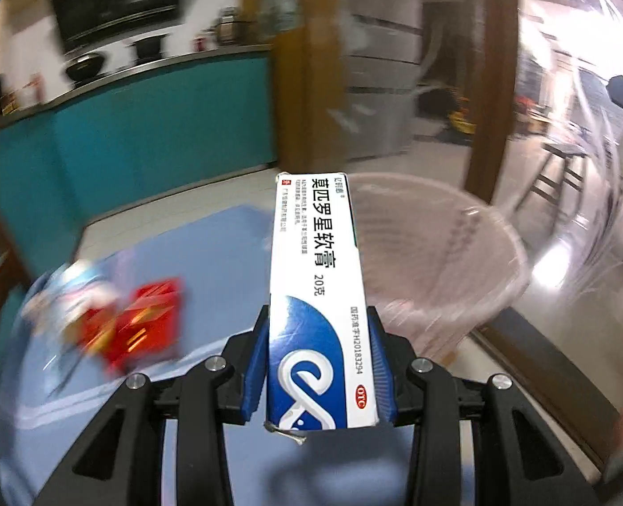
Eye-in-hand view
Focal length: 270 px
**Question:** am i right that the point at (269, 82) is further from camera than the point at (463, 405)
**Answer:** yes

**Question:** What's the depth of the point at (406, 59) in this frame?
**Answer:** 56.7 cm

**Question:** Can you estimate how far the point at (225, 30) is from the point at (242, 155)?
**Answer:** 90.2 cm

